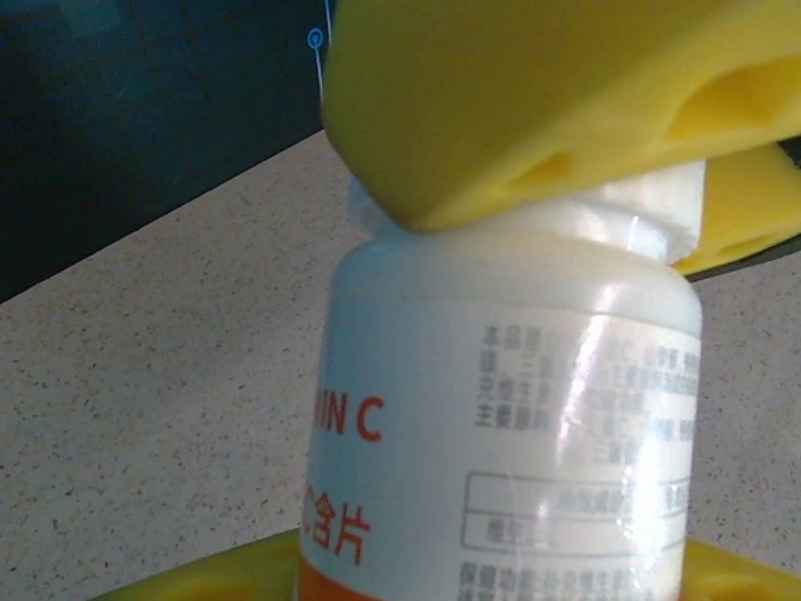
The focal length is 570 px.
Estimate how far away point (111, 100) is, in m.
0.392
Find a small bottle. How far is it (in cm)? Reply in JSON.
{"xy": [494, 436], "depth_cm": 5.4}
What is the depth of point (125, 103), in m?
0.401
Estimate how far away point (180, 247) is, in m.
0.449
